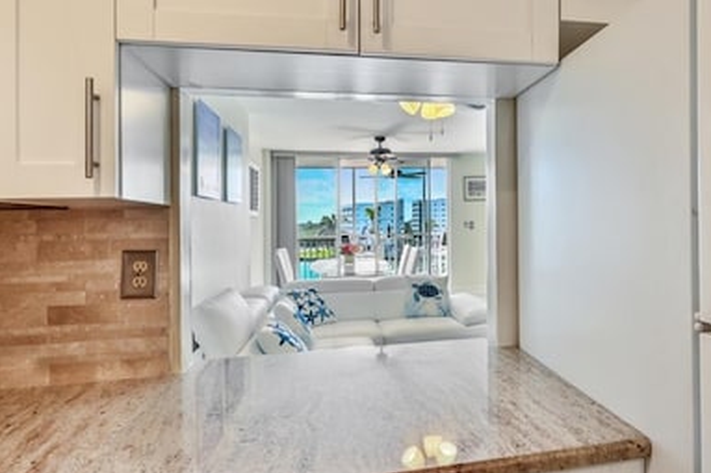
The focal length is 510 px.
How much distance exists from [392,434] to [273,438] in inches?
9.2

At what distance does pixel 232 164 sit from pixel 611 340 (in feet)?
7.47

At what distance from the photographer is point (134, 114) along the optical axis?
122 cm

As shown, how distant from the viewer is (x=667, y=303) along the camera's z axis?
0.80 metres

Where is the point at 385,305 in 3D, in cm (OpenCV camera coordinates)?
(30, 61, 465)

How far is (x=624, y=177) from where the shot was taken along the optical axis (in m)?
0.92

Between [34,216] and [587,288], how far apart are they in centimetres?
139

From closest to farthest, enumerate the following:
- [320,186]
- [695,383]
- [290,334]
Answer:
[695,383]
[290,334]
[320,186]

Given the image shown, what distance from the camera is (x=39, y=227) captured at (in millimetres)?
1458

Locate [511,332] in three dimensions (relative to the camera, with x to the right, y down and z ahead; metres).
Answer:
(0.51, 0.31, 1.60)

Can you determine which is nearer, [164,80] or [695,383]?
[695,383]

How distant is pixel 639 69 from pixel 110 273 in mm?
1379

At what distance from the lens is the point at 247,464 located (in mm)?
961

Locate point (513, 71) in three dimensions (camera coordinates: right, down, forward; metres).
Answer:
(0.40, -0.42, 1.22)

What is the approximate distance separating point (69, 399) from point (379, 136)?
4361mm

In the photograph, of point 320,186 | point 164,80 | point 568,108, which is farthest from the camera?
point 320,186

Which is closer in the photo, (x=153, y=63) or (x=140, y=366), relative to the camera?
(x=153, y=63)

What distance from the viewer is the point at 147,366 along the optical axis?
1.51 m

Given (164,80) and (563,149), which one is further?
(164,80)

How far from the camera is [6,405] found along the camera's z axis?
1.37 m

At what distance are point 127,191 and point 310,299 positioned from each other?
3.09 meters

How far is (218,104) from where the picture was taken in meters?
2.78

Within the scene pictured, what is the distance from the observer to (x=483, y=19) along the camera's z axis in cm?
111
